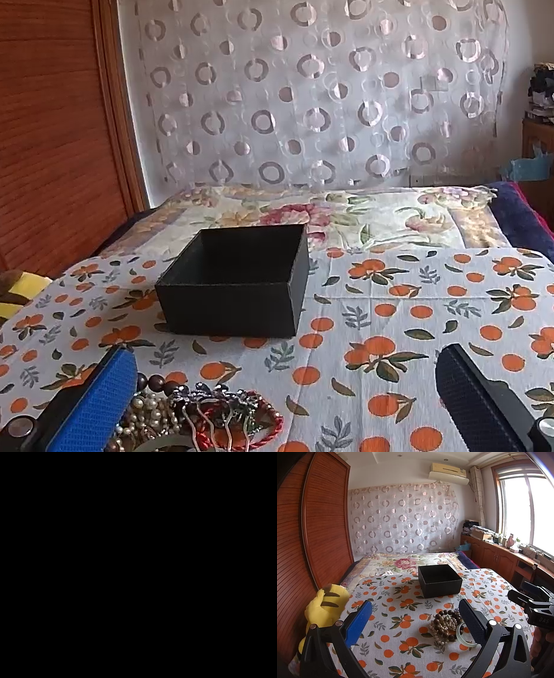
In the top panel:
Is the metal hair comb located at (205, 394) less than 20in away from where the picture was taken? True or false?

True.

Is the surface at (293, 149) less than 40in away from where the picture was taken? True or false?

False.

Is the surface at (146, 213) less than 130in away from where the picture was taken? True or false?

True.

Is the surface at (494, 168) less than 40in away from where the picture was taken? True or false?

False.

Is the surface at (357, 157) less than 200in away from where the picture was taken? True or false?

True.

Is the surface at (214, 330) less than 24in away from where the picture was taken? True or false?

True.

